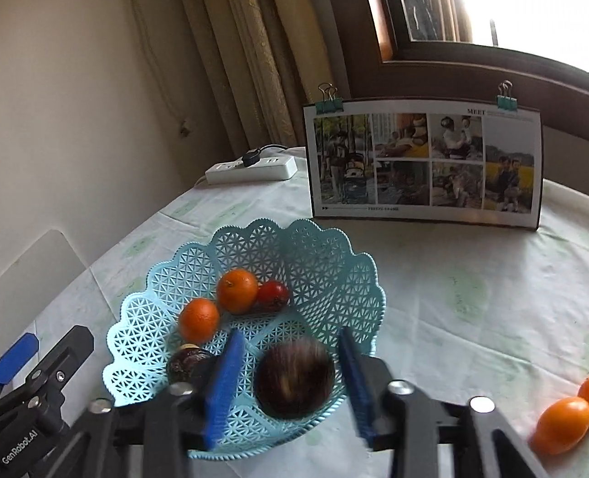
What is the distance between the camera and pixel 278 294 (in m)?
0.233

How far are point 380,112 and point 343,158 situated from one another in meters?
0.071

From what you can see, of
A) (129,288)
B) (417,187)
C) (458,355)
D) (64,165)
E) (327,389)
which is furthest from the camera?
(64,165)

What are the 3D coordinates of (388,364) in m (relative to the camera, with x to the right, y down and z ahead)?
(0.069, 0.089, 0.179)

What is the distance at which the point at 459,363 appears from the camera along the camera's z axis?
0.162 metres

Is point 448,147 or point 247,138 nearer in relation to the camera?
point 448,147

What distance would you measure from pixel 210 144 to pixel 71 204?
474 millimetres

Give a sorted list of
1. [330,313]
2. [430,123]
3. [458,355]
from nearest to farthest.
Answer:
[458,355]
[330,313]
[430,123]

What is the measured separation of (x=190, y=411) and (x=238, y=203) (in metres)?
0.389

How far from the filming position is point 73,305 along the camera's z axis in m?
0.325

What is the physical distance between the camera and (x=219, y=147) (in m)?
0.875

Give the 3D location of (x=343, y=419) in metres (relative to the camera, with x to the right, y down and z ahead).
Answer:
(0.033, 0.117, 0.153)

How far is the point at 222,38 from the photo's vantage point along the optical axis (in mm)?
640

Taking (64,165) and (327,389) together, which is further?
(64,165)

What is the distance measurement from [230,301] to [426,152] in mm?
256

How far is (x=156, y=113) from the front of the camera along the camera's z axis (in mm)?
694

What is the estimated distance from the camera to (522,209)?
246 millimetres

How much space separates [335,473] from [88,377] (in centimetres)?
26.4

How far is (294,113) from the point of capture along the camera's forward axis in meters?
0.723

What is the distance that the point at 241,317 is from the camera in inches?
9.53

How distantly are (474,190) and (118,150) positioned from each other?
2.663 feet

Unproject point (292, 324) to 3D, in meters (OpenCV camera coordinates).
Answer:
(-0.001, 0.071, 0.225)

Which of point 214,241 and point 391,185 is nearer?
point 214,241
